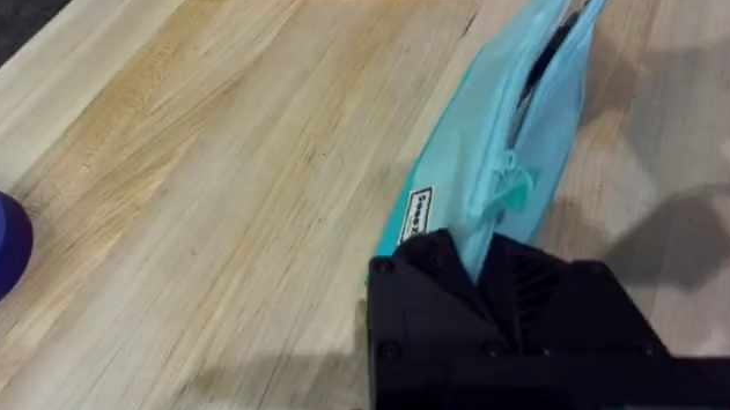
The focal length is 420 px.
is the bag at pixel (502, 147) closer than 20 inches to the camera Yes
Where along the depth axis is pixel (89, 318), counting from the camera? 9.9 inches
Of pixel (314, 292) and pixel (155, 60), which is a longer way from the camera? Pixel (155, 60)
